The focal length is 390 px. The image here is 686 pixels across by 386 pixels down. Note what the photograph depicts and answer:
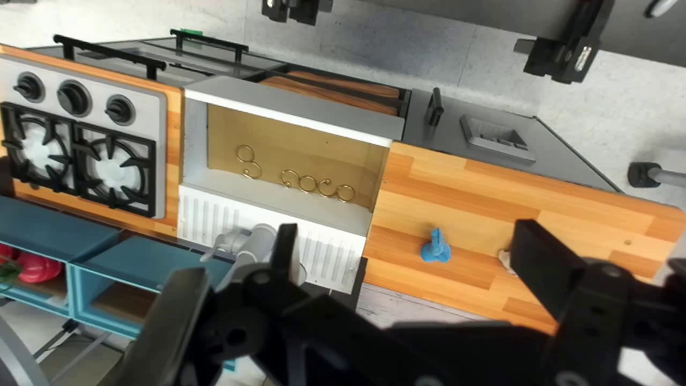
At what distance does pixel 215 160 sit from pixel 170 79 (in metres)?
0.164

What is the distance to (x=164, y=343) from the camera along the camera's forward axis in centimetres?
8.6

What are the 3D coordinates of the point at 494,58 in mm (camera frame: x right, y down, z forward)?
(389, -348, 1011)

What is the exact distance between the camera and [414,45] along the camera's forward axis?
1045 mm

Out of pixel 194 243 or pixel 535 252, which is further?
pixel 194 243

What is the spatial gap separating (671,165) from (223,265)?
1.125 metres

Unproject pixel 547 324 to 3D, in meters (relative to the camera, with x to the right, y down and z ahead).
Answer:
(0.318, 0.203, 0.612)

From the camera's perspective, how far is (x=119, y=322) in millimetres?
592

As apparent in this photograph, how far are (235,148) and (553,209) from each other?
1.768 ft

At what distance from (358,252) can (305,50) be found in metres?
0.694

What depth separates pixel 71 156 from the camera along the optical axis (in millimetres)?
680

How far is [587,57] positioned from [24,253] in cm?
78.1

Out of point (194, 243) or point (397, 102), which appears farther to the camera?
point (397, 102)

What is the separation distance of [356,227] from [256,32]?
2.439ft

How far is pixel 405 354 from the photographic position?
2.95 inches

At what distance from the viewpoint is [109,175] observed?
678 millimetres

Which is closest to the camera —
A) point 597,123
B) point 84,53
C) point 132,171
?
point 132,171

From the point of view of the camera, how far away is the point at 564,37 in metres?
0.359

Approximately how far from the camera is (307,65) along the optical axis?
113.5 cm

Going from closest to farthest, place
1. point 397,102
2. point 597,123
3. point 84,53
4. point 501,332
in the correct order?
point 501,332
point 84,53
point 397,102
point 597,123

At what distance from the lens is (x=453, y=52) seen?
3.373ft

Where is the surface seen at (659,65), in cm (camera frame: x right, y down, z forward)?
(74.8, -30.3, 93.2)

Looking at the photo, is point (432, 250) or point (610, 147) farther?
point (610, 147)
